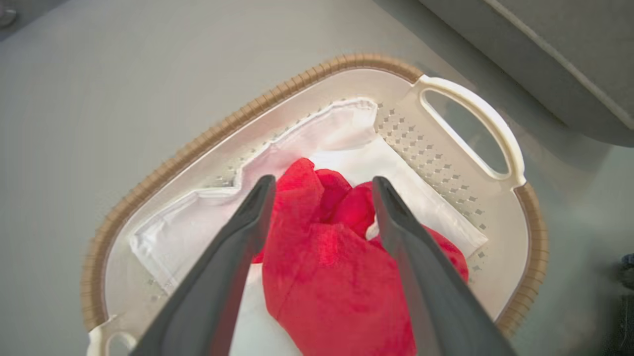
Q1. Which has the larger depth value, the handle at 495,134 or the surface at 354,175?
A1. The surface at 354,175.

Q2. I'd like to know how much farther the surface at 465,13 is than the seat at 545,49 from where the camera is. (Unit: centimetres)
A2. 4.9 centimetres.

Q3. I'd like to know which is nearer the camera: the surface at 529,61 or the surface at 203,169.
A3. The surface at 203,169.

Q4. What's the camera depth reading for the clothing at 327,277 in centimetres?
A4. 19.2 centimetres.

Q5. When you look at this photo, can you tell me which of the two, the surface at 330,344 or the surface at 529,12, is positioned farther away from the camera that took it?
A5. The surface at 529,12.

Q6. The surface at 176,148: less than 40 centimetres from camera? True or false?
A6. True.

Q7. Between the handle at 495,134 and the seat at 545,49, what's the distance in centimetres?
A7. 20.3 centimetres.

